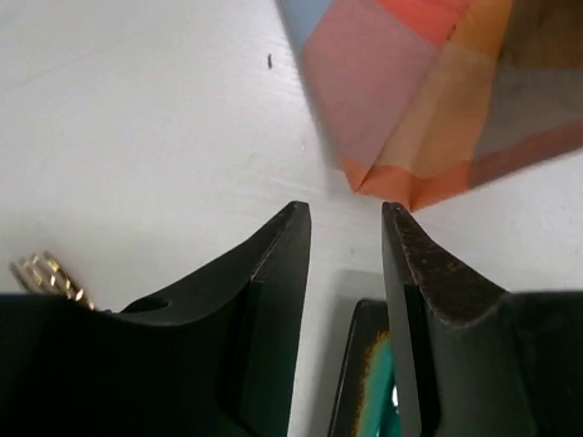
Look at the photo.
<question>I need to line up with the cloth at (500, 10). How far sideways?
A: right: 4 in
B: left: 4 in</question>
<answer>A: right: 4 in</answer>
<question>How far forward, along the gripper's axis, is the cloth at (500, 10) from the tips of the jaws?
A: 6 in
B: 9 in</question>
<answer>B: 9 in</answer>
<question>Does reaching the gold fork at (38, 272) mean moving the hand left or right?
A: left
B: right</question>
<answer>A: left</answer>
<question>depth of the gold fork at (38, 272)
A: 37 in
B: 11 in
C: 69 in
D: 20 in</question>
<answer>B: 11 in</answer>
